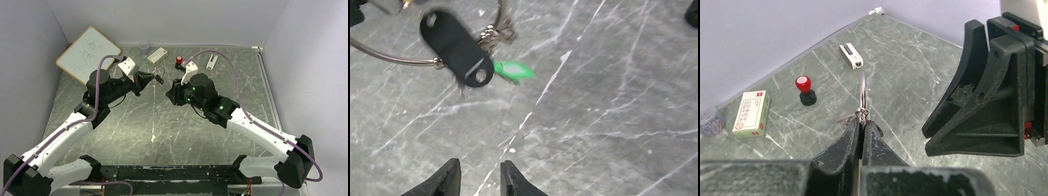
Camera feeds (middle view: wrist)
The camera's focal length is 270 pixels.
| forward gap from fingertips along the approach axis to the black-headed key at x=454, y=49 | 42mm. |
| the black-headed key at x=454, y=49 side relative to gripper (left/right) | Left. |
